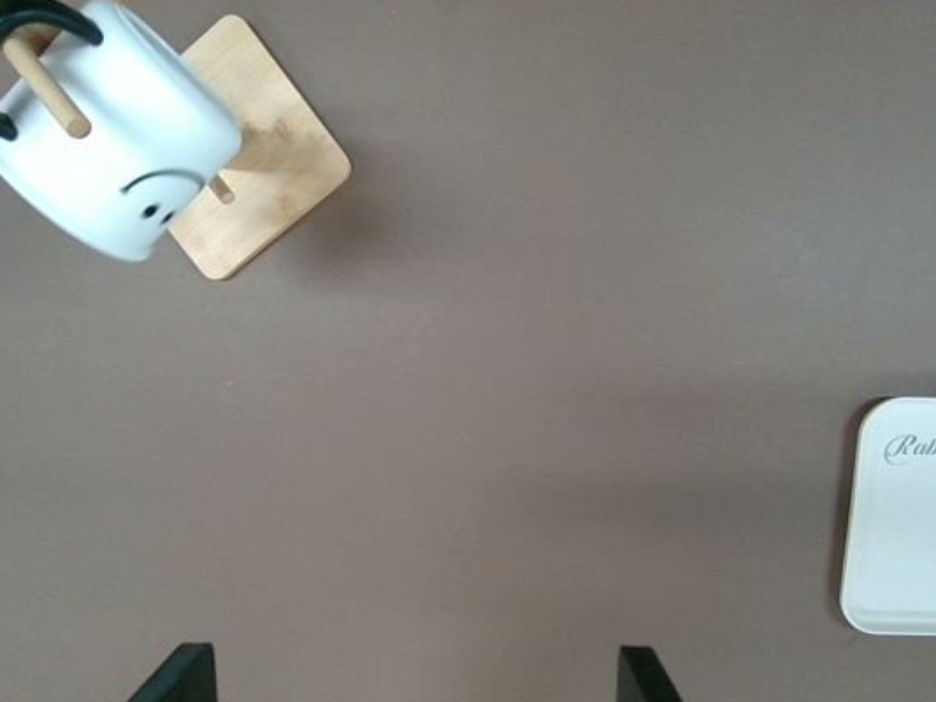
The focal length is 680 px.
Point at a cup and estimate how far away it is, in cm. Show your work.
Location: (113, 188)
Opposite edges: (13, 185), (153, 33)
Size in pixels = sqrt((153 - 13)**2 + (185 - 33)**2) = 207 px
Actual size ~ 9.3 cm
Depth = focal length * actual size / size in pixels = 680 * 9.3 / 207 = 30.6 cm
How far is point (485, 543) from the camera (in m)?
0.63
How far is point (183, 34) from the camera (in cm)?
56.7
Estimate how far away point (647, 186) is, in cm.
57.6
